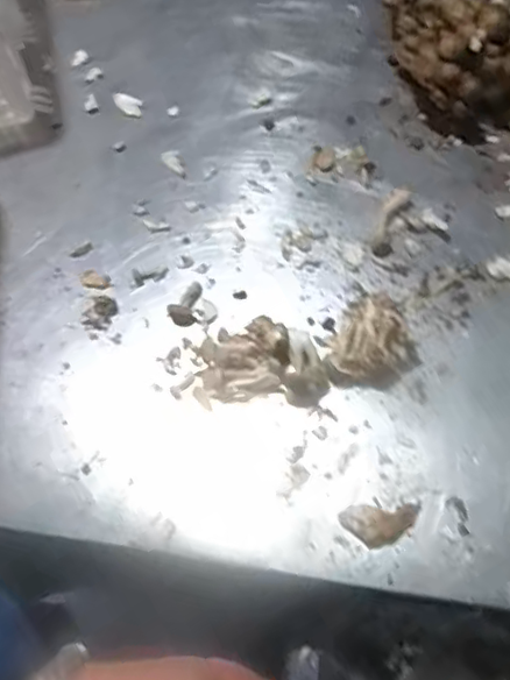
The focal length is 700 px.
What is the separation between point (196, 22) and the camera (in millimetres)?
904

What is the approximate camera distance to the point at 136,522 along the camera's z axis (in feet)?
2.114

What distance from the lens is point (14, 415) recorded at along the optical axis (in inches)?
27.48

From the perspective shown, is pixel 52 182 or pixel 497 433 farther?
pixel 52 182

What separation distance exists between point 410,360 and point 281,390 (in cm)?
13.0

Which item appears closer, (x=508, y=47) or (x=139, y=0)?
(x=508, y=47)

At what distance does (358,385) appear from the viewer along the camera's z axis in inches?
26.36

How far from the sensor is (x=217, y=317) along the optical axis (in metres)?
0.718

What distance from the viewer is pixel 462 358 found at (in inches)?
26.56

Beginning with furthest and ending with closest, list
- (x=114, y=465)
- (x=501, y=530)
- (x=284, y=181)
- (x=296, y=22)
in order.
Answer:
1. (x=296, y=22)
2. (x=284, y=181)
3. (x=114, y=465)
4. (x=501, y=530)

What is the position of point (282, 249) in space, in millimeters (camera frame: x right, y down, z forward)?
(29, -95, 737)

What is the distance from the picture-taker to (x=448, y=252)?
2.348 ft

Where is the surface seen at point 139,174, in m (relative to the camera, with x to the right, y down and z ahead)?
(-0.130, -0.188, 0.802)

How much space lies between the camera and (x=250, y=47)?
876 millimetres

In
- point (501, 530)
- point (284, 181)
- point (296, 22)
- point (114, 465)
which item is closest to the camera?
point (501, 530)

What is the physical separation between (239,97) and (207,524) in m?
0.501

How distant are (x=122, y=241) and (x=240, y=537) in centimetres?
33.8

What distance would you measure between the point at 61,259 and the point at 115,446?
222 millimetres

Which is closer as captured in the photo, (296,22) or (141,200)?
(141,200)

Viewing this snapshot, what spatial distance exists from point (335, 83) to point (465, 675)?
0.816 m

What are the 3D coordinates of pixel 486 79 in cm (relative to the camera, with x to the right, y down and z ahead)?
(24.8, -28.0, 73.5)

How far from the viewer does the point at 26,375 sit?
0.714m

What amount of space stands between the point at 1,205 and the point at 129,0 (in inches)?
13.46
